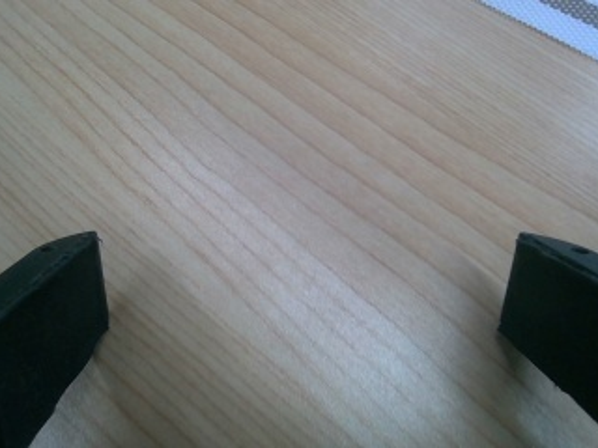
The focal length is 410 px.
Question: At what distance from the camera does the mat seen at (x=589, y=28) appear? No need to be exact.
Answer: Approx. 150 millimeters.

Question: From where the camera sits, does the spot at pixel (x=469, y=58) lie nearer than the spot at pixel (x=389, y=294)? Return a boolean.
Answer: False

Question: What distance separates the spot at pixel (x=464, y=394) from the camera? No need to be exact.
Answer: Approx. 95 millimeters.

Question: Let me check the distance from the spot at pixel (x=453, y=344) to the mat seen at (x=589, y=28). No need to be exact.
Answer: Approx. 127 millimeters.

